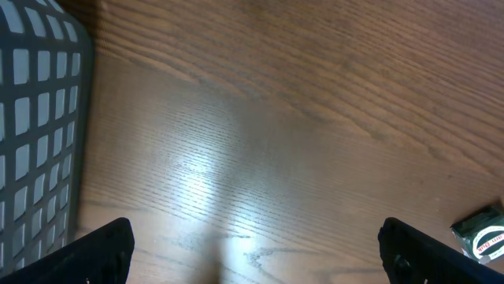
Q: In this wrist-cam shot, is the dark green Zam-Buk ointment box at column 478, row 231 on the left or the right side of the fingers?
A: right
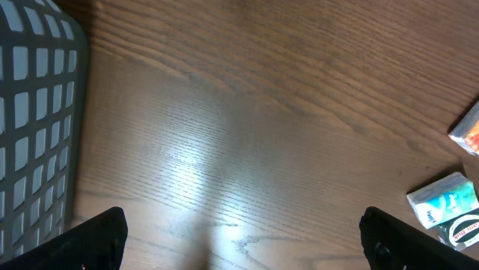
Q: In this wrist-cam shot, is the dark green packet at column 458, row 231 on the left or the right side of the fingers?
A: right
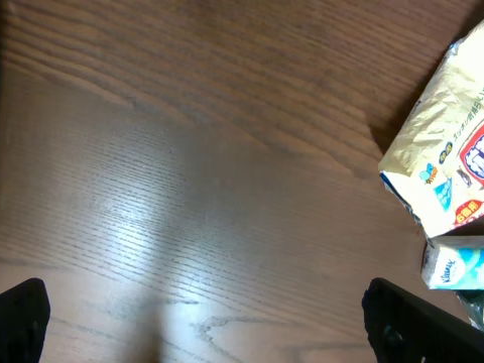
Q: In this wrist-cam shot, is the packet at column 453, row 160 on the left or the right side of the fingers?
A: right
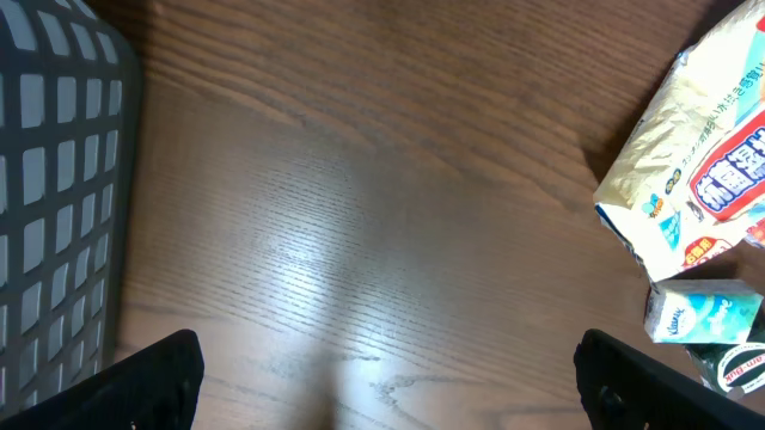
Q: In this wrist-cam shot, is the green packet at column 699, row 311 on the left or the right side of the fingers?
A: right
